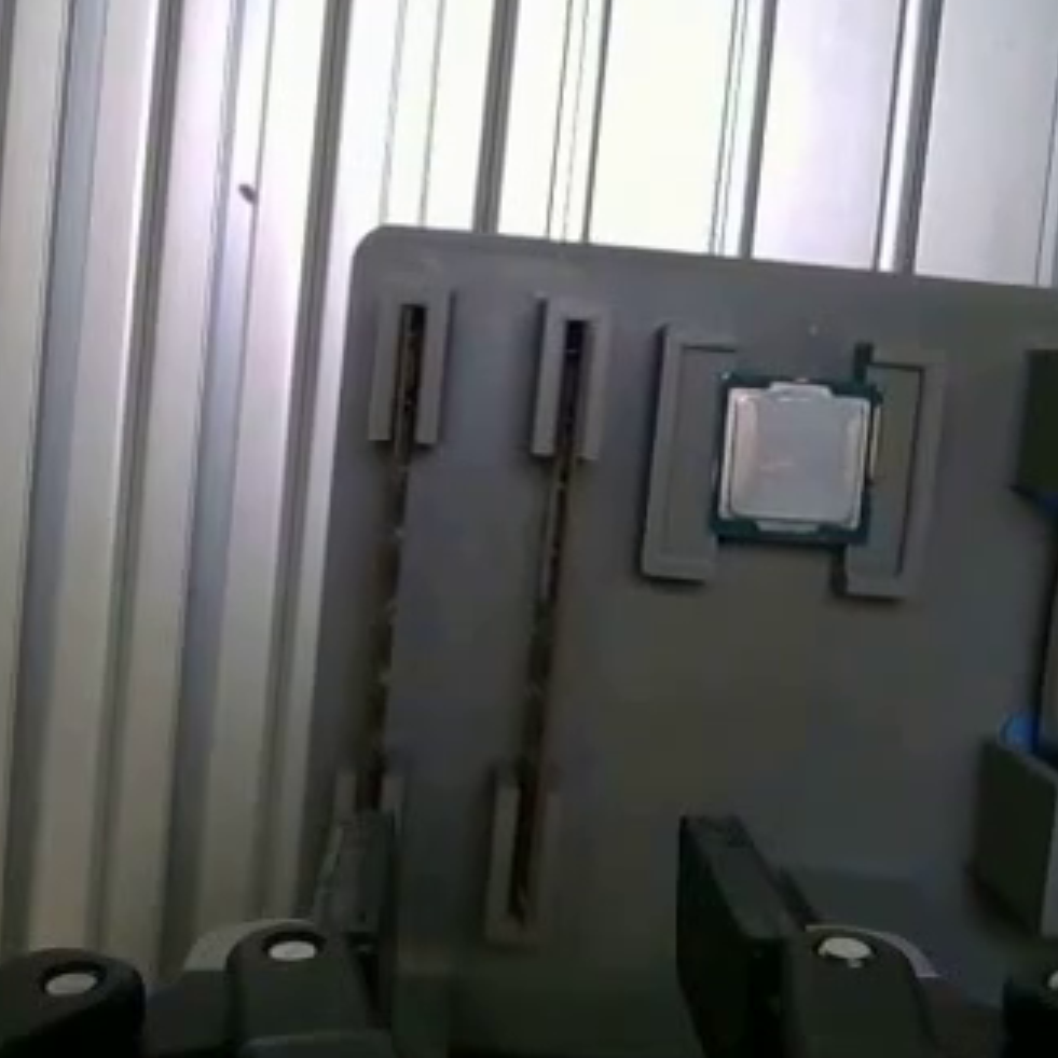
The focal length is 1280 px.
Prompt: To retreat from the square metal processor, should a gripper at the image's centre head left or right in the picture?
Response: left

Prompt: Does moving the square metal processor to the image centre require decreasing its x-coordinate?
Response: yes

